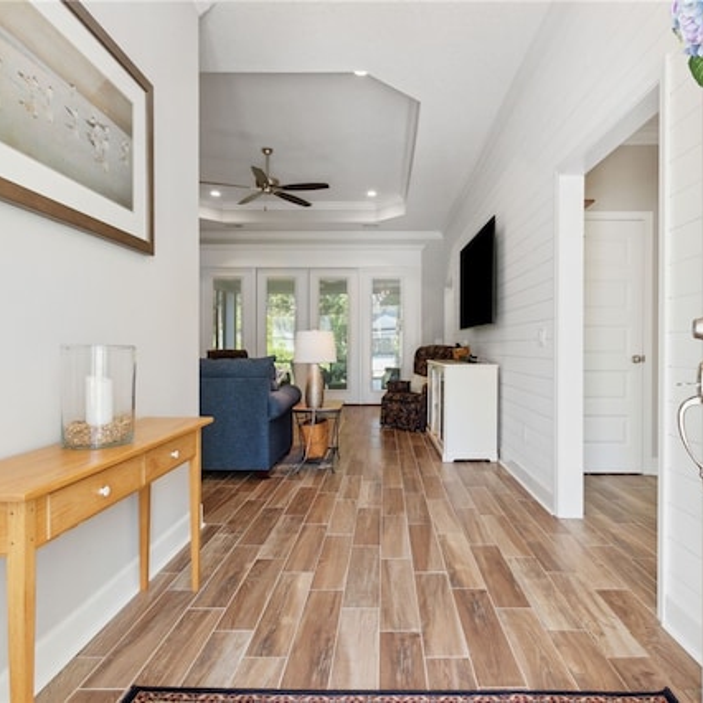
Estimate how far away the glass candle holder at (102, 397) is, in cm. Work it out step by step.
Endpoints: (98, 344), (98, 448)
Actual size ≈ 32.9 cm
Size in the image = 448 − 344 = 104 px
Focal length ≈ 460 px
Distance from the camera = focal length × actual size / size in the image = 460 × 32.9 / 104 = 145.5 cm
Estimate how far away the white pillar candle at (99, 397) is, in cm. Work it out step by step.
Endpoints: (99, 375), (99, 426)
Actual size ≈ 15.9 cm
Size in the image = 426 − 375 = 51 px
Distance from the camera = focal length × actual size / size in the image = 460 × 15.9 / 51 = 143.4 cm
